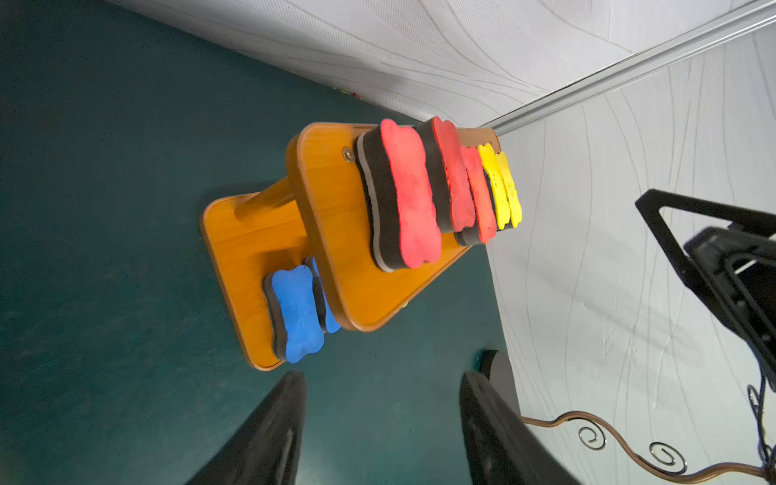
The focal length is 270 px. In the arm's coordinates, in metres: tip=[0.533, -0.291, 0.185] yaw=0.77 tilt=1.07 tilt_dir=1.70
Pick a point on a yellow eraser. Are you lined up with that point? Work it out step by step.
Yellow eraser: pixel (486, 152)
Spot straight below the gripper: (218, 356)
Error right in the picture ≈ 0.127 m
Error up in the picture ≈ 0.150 m
Picture right, in the arm's axes = (cos(yaw), sin(yaw)) = (cos(0.77), sin(0.77)) = (0.718, 0.696)
Picture up, in the arm's axes = (-sin(yaw), cos(yaw)) = (-0.696, 0.718)
Move = error right · picture right + error up · picture up = 0.127 · (0.718, 0.696) + 0.150 · (-0.696, 0.718) = (-0.013, 0.196) m
New position = tip + move = (0.533, -0.291) + (-0.013, 0.196) = (0.520, -0.095) m
Distance to move = √((-0.013)² + 0.196²) = 0.196 m
Lined up (within 0.02 m)? 0.196 ≥ 0.02, so no
